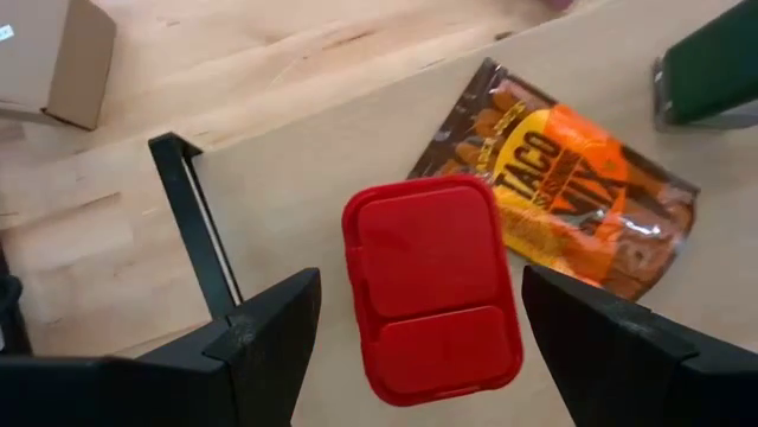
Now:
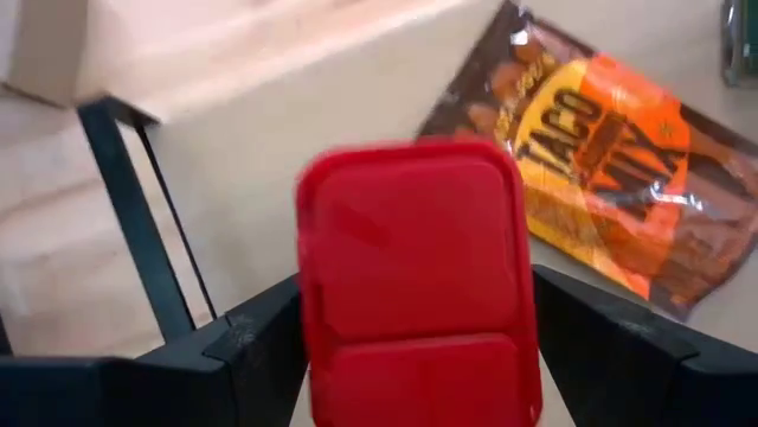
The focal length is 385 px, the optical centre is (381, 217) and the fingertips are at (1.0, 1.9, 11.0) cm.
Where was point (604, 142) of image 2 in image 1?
[562, 174]
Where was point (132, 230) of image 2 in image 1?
[191, 239]
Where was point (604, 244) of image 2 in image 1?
[563, 255]
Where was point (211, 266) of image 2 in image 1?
[245, 270]
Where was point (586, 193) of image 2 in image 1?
[548, 214]
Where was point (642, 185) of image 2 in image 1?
[591, 208]
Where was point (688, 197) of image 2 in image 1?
[626, 218]
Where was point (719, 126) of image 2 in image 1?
[650, 163]
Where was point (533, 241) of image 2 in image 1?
[509, 251]
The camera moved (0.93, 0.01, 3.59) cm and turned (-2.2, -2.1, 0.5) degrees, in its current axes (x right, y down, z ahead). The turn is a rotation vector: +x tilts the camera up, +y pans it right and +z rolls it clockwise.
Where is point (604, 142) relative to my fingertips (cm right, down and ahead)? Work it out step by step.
In image 1: (562, 174)
Lens distortion: small
Corrected for the turn = (562, 174) rotated by (2.2, 2.1, -0.5) degrees = (580, 156)
Parallax in x = 580 − 604 = -24 px
Pixels from centre = 580 − 381 = 199 px
Depth = (focal length × move right − pixels from centre × move ahead) ÷ parallax = (385 × 0.93 − 199 × 3.59) ÷ (-24) = (358.05 − 714.41) ÷ (-24) = -356.36 ÷ (-24) = 14.8 cm
Right of the camera = (x − centre x) × depth ÷ focal length = (604 − 381) × 14.8 ÷ 385 = 8.6 cm
Down from the camera = (y − centre y) × depth ÷ focal length = (142 − 217) × 14.8 ÷ 385 = -2.9 cm
Offset = (right, down, depth) − fingertips = (8.6, -2.9, 14.8) − (1.0, 1.9, 11.0) = (7.6, -4.8, 3.8) cm
Is that point where the fingertips would close? no
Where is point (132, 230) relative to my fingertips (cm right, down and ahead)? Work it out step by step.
In image 1: (191, 239)
Lens distortion: small
Corrected for the turn = (191, 239) rotated by (2.2, 2.1, -0.5) degrees = (209, 226)
Parallax in x = 209 − 132 = 77 px
Pixels from centre = 209 − 381 = -172 px
Depth = (focal length × move right − pixels from centre × move ahead) ÷ parallax = (385 × 0.93 − (-172) × 3.59) ÷ 77 = (358.05 − (-617.48)) ÷ 77 = 975.53 ÷ 77 = 12.7 cm
Right of the camera = (x − centre x) × depth ÷ focal length = (132 − 381) × 12.7 ÷ 385 = -8.2 cm
Down from the camera = (y − centre y) × depth ÷ focal length = (230 − 217) × 12.7 ÷ 385 = 0.4 cm
Offset = (right, down, depth) − fingertips = (-8.2, 0.4, 12.7) − (1.0, 1.9, 11.0) = (-9.2, -1.5, 1.7) cm
Is that point where the fingertips would close? no
